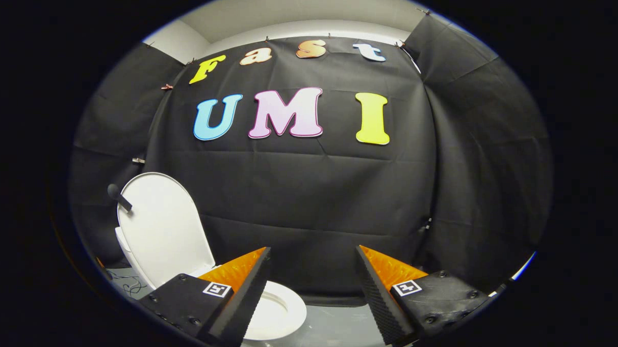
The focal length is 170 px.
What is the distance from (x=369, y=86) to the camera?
79.8cm

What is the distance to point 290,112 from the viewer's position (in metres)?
0.792

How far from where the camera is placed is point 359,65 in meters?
0.833

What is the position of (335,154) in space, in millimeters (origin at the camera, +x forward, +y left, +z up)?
(747, -121, 100)

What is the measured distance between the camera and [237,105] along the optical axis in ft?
2.766

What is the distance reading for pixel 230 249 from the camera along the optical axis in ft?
2.355

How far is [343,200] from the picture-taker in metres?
0.715

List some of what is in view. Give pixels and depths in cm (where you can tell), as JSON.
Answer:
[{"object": "black cloth wall", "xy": [310, 195], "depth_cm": 73.0}, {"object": "dark handle-like stub", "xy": [118, 196]}]

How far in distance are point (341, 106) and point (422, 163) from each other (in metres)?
0.538

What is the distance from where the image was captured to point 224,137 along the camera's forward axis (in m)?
0.816

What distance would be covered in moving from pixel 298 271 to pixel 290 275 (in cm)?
4.5

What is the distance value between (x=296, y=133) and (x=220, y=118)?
492 millimetres

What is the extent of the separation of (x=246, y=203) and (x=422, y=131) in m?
1.016

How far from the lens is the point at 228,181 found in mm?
777

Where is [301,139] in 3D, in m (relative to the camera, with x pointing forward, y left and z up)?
(0.771, 0.035, 0.186)

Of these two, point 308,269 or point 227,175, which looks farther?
point 227,175

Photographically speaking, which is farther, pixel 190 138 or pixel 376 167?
pixel 190 138

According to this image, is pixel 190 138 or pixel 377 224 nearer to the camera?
pixel 377 224
